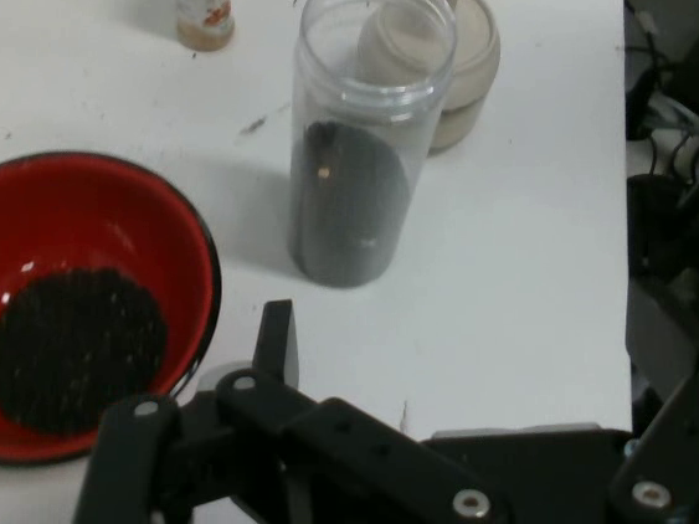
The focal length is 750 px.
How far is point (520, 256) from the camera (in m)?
0.449
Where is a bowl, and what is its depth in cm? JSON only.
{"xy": [70, 301], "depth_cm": 40.3}
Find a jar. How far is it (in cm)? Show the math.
Pixel: (365, 133)
Edges: (292, 105), (439, 121)
Apparent size = √((439 − 292)² + (121 − 105)²) = 148 px
True size ≈ 6.2 cm
Distance from the camera = focal length × true size ÷ apparent size = 750 × 6.2 ÷ 148 = 31.4 cm
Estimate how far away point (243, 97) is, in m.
0.489
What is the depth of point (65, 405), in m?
0.367
